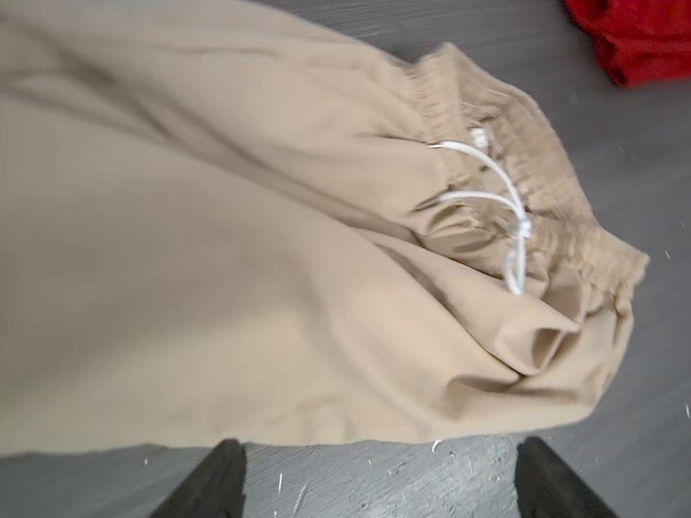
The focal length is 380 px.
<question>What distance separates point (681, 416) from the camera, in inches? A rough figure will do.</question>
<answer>~13 in</answer>
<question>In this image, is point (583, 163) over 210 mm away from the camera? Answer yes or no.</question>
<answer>yes</answer>
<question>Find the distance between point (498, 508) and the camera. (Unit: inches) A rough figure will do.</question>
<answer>~11 in</answer>
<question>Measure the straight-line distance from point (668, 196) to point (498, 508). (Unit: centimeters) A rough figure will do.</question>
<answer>~35 cm</answer>
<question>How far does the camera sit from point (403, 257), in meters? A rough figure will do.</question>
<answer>~0.26 m</answer>
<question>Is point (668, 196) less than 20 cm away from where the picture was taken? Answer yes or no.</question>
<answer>no</answer>
